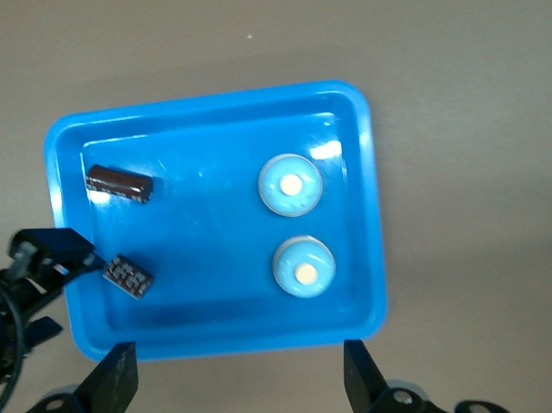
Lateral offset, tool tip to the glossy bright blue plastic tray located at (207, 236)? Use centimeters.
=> Something like 5 centimeters left.
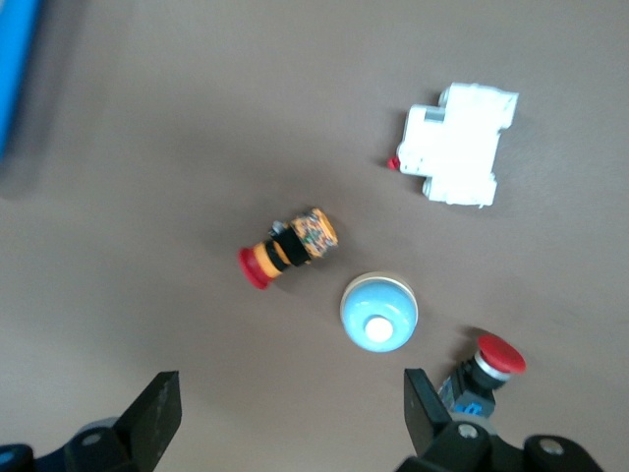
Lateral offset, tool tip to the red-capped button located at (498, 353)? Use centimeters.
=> Something like 15 centimeters right.
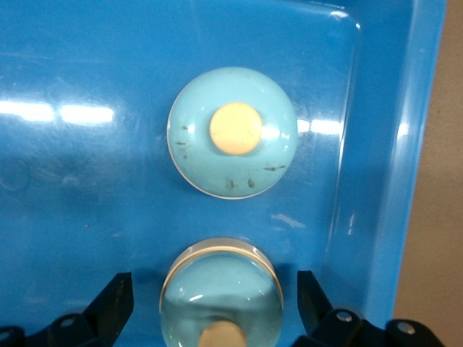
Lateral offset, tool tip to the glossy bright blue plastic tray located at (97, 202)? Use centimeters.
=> Something like 6 centimeters left.
